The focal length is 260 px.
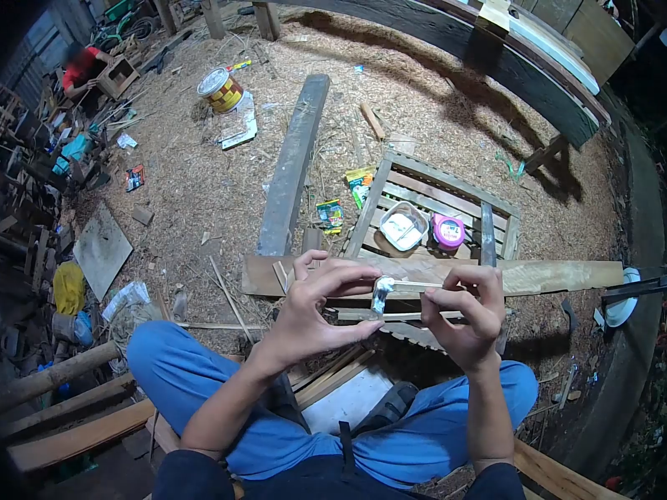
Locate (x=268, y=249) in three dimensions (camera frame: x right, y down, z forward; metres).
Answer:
(-0.230, -0.004, 0.890)

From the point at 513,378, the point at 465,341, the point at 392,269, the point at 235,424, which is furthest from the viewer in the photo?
the point at 392,269

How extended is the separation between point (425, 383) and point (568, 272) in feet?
2.156

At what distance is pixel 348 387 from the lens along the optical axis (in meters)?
0.628

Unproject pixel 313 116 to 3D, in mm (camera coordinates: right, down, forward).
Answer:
(-92, -577, 1003)

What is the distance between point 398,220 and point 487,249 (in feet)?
0.712

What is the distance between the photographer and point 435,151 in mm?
1047

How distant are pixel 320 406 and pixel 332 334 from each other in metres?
0.497

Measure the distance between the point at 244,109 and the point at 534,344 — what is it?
5.854ft

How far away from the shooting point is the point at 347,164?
1.030m

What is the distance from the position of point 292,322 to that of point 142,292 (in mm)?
1024

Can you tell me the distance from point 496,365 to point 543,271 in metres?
0.415

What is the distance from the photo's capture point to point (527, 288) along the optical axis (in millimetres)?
472

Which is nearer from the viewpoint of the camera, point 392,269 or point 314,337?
point 314,337

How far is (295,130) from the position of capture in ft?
3.275

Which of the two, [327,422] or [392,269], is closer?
[392,269]

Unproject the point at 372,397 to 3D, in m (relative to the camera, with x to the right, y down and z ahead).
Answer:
(0.102, 0.406, 0.621)

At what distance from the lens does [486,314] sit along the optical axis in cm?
20.0

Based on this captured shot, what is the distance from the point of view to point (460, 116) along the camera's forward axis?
1.054 m

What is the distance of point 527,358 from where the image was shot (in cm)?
82.9

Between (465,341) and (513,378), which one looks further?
(513,378)

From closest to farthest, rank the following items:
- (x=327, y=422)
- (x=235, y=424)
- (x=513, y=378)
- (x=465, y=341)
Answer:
(x=465, y=341) < (x=235, y=424) < (x=513, y=378) < (x=327, y=422)

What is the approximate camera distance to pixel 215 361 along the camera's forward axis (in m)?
0.357
